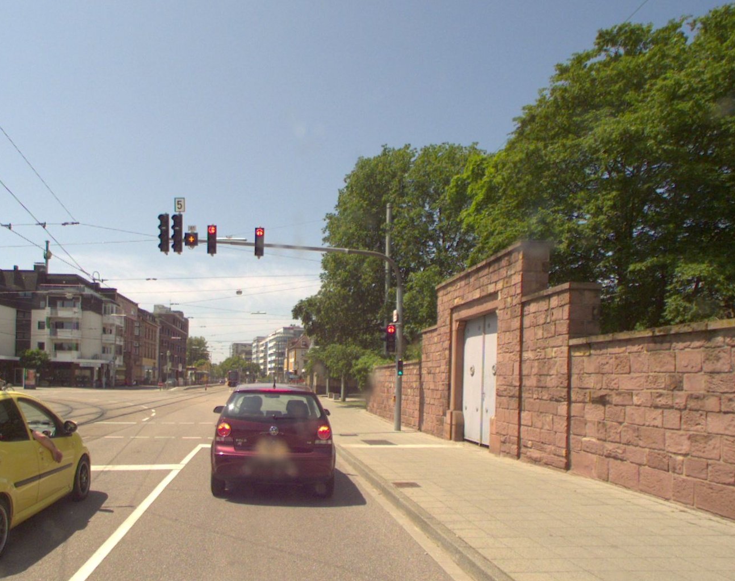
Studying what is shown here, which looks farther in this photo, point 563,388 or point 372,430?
point 372,430

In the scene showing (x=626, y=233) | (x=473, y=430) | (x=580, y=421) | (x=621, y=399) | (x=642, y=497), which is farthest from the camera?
(x=626, y=233)

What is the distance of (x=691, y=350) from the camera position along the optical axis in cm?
673

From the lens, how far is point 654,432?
710 cm

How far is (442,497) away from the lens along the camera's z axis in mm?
6520

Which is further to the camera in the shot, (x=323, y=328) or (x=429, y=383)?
(x=323, y=328)

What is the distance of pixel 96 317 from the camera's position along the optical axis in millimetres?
69950

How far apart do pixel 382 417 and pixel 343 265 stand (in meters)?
8.68

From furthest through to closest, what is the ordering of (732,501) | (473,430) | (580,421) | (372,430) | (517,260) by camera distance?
(372,430) > (473,430) > (517,260) > (580,421) > (732,501)

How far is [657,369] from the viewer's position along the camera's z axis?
721cm

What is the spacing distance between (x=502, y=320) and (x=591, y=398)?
10.3 feet

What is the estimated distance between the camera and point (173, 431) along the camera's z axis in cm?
1443

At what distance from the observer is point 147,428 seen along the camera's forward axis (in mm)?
15033

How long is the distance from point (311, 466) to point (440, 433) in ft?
27.4

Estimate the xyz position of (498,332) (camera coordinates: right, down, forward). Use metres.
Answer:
(2.43, 0.85, 11.40)

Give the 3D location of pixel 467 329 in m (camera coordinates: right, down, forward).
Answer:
(2.25, 0.97, 13.89)

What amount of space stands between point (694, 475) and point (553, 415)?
9.30 ft

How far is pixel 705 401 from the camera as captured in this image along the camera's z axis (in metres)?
6.43

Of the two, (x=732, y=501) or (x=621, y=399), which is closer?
(x=732, y=501)

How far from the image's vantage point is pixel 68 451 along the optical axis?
5640 mm

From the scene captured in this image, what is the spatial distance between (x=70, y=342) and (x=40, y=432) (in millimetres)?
71177

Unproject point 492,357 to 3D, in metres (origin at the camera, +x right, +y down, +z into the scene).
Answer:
(2.53, 1.45, 12.38)

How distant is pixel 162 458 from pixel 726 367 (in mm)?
8257
